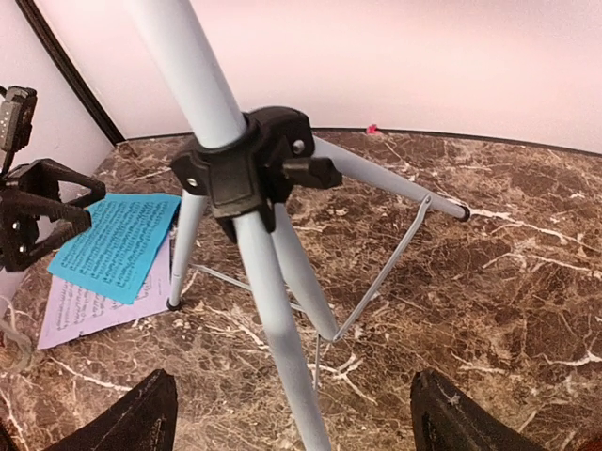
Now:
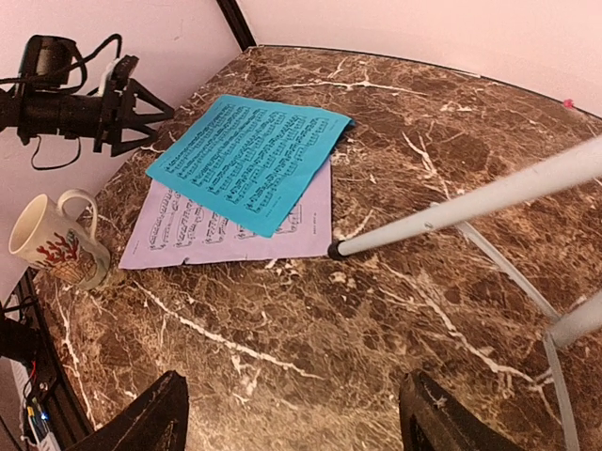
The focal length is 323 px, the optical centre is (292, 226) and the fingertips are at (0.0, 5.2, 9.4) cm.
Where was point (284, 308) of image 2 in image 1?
[146, 353]
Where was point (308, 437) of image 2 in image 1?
[176, 443]
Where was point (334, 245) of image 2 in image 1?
[171, 300]
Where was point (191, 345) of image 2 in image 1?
[93, 394]
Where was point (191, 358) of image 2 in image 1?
[95, 404]
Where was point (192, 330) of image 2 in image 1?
[92, 383]
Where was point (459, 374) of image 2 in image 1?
[271, 376]
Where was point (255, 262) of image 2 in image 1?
[125, 324]
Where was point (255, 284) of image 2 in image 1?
[127, 340]
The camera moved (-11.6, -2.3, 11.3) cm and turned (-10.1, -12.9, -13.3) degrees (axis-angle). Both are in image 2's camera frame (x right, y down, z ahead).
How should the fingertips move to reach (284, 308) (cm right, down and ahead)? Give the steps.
Same point in image 1: (146, 353)
Lens distortion: too large to triangulate
Estimated depth ~ 31.0 cm
Right of the camera = (x - centre x) * depth / focal length = (284 - 292) * 31.0 / 323 = -0.8 cm
Down from the camera = (y - centre y) * depth / focal length = (308 - 226) * 31.0 / 323 = 7.9 cm
From the fingertips = (right, down, depth) - fingertips = (-0.8, 7.9, 31.0) - (0.0, 5.2, 9.4) = (-0.8, 2.7, 21.6) cm
Between the fingers? no
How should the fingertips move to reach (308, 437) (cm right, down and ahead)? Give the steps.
Same point in image 1: (176, 443)
Lens distortion: too large to triangulate
Estimated depth ~ 23.5 cm
Right of the camera ~ 1.4 cm
Down from the camera ~ 18.0 cm
From the fingertips = (right, down, depth) - fingertips = (1.4, 18.0, 23.5) - (0.0, 5.2, 9.4) = (1.4, 12.8, 14.1) cm
Between the fingers? no
